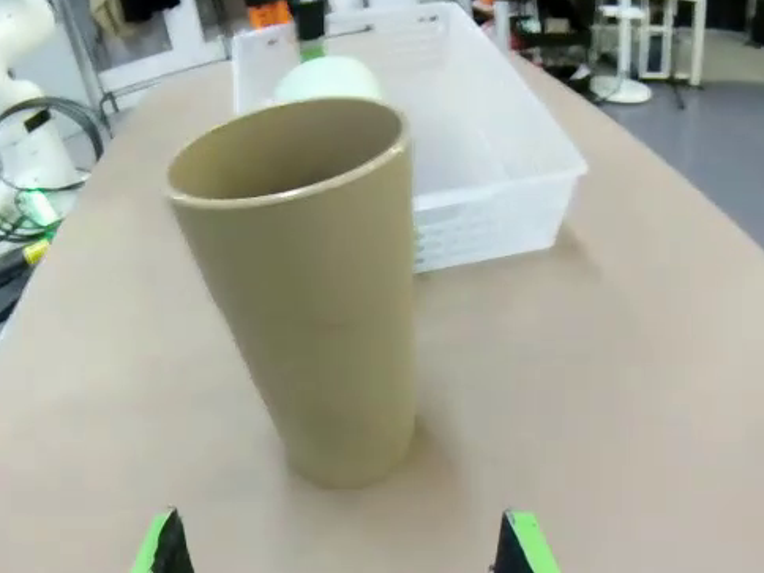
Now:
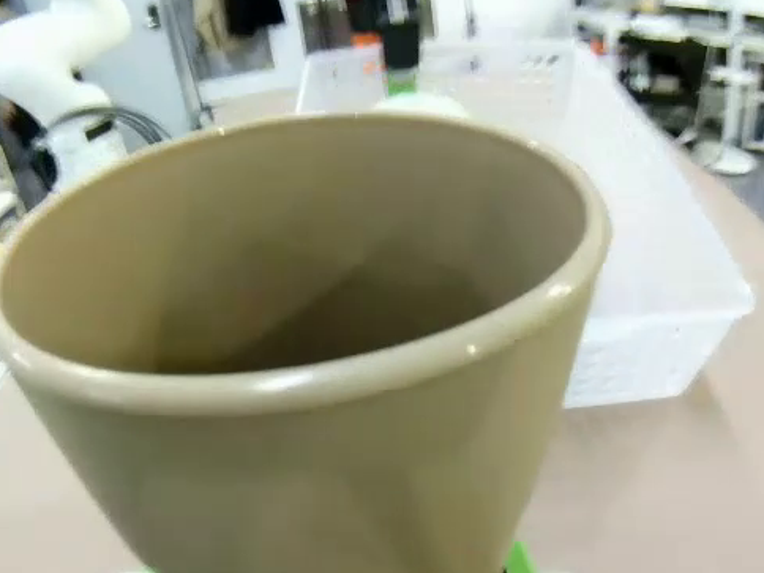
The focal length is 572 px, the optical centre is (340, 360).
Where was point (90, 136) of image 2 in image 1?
[30, 128]
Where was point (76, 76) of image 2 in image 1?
[9, 74]
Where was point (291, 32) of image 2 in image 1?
[186, 12]
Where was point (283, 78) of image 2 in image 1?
[182, 58]
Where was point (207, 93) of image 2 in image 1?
[108, 81]
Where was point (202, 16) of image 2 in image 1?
[98, 5]
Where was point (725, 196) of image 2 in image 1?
[590, 111]
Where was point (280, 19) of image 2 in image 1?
[175, 1]
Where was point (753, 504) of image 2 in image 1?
[615, 311]
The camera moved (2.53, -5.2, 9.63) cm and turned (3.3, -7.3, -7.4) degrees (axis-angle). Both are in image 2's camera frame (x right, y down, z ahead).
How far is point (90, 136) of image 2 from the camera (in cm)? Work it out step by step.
Same point in image 1: (30, 128)
Lens distortion: too large to triangulate
Depth by eye ~ 74.7 cm
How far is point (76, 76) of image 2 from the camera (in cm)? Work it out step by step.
Same point in image 1: (9, 74)
Lens distortion: too large to triangulate
Depth by eye ~ 74.2 cm
